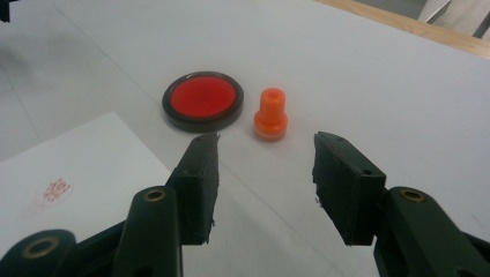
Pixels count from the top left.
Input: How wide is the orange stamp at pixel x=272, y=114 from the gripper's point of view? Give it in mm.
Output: 22 mm
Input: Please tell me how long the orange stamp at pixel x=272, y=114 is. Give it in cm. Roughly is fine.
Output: 4 cm
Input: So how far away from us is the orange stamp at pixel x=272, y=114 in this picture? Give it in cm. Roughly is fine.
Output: 18 cm
